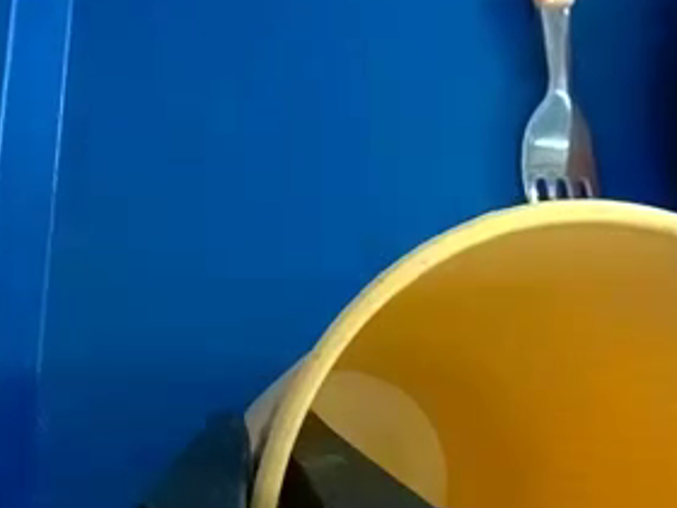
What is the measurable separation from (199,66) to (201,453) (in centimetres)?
15.0

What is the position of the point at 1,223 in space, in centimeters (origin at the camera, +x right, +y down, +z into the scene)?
(-7.9, -0.7, 17.8)

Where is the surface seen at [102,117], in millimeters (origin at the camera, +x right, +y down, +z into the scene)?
(-61, -35, 201)

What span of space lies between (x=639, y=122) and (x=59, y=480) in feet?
0.66

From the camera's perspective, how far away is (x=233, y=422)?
9.9cm

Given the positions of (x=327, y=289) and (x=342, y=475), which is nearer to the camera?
(x=342, y=475)

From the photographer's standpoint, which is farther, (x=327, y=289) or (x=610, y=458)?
(x=327, y=289)

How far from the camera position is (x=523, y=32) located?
25.8 centimetres

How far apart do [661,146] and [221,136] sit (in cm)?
13.9

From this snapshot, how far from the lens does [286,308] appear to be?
0.21 metres

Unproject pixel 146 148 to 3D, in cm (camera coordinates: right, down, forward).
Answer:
(-5.1, -2.7, 20.5)

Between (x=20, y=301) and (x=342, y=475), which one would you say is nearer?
(x=342, y=475)

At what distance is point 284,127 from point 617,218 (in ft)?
0.43

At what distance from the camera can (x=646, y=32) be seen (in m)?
0.28

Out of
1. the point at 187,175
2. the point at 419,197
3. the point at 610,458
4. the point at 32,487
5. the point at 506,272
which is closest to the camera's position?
the point at 506,272

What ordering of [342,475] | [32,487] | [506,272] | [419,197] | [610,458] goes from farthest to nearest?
[419,197]
[32,487]
[610,458]
[506,272]
[342,475]

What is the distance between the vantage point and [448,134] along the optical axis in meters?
0.24

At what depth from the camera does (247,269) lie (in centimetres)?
20.9

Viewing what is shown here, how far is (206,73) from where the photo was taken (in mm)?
216

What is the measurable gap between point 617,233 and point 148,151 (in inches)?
5.20

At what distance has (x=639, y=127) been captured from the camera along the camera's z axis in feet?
0.87

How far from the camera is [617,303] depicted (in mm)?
120
